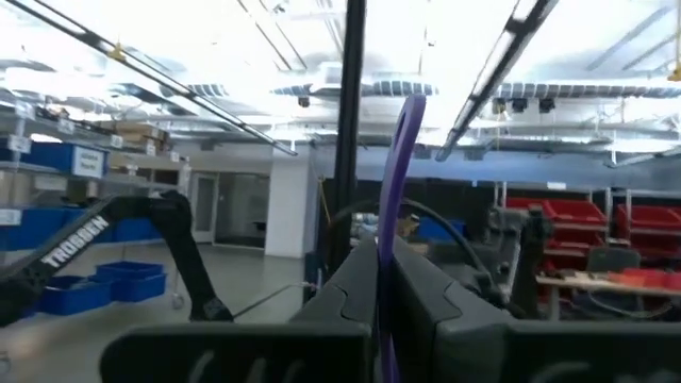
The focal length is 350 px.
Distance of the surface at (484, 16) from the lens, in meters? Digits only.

3.231

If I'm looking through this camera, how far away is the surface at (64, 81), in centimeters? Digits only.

429.1

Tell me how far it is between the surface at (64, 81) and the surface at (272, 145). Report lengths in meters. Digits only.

2.829

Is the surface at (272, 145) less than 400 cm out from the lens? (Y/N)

N

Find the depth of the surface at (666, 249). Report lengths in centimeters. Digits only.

347.9

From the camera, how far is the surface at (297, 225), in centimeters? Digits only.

575.1

